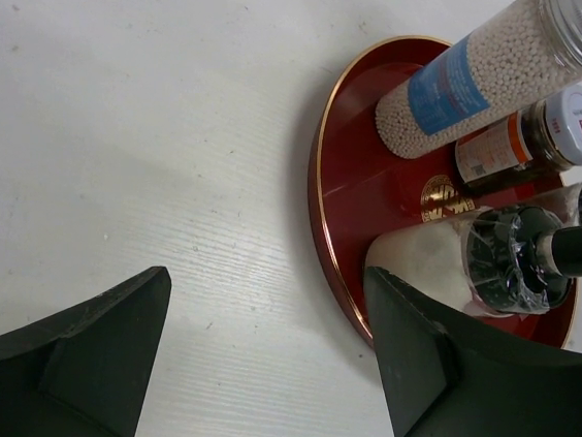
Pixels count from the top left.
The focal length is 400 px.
What's the z-distance of pixel [320, 349] from the camera? 26.1cm
I need the actual distance from pixel [454, 186] to pixel [320, 349], not the on-screen one. 19.6cm
Quick one: pixel [172, 1] or pixel [454, 186], which is farther out from the camera? Pixel [454, 186]
Give the depth of pixel [65, 190] relative to the camera. 20.7cm
